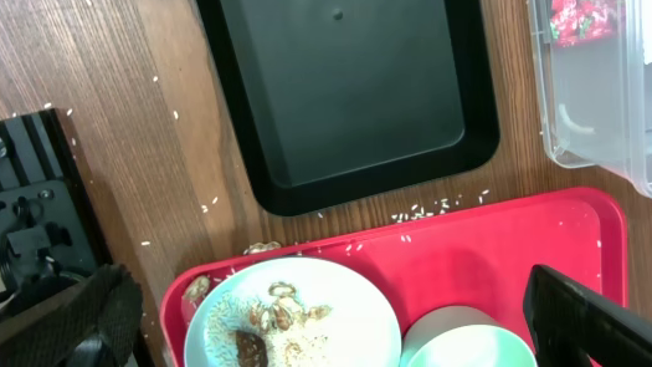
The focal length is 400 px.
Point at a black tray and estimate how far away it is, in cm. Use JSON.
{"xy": [345, 56], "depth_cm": 31.8}
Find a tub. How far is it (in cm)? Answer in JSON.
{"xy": [630, 56], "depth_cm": 23.0}
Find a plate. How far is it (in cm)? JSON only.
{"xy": [289, 317], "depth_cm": 35.0}
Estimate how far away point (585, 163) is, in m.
0.341
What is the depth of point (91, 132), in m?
0.316
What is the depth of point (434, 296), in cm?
36.8
